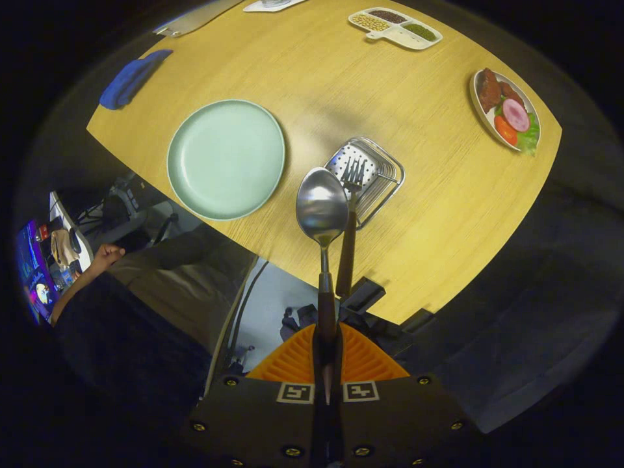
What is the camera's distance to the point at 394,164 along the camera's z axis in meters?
0.277

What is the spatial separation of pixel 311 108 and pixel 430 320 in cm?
51.6

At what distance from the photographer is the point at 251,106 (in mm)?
241

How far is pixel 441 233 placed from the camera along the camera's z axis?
0.314 meters

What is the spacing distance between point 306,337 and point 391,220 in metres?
0.255

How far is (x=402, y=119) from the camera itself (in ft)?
0.814

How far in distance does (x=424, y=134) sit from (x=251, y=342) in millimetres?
1773

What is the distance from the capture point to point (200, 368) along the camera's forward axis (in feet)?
0.892

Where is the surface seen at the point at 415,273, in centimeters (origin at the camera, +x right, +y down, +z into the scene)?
(18.8, 8.1, 34.9)

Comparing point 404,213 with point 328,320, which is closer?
point 328,320

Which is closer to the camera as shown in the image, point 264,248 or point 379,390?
point 379,390

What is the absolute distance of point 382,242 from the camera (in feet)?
1.083

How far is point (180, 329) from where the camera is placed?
30.3cm

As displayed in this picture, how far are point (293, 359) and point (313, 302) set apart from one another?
4.020 feet

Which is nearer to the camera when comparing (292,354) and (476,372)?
(292,354)

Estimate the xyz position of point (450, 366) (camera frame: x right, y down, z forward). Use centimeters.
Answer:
(43.3, 48.6, 43.9)

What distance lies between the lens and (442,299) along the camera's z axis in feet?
1.222

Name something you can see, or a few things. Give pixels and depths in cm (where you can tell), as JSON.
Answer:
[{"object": "green plate", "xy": [227, 158], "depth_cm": 29.1}, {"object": "spoon", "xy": [322, 208]}, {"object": "fork", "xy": [350, 221]}, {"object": "tabletop", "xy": [363, 97], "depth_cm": 24.2}, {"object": "wire holder", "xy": [373, 175]}]
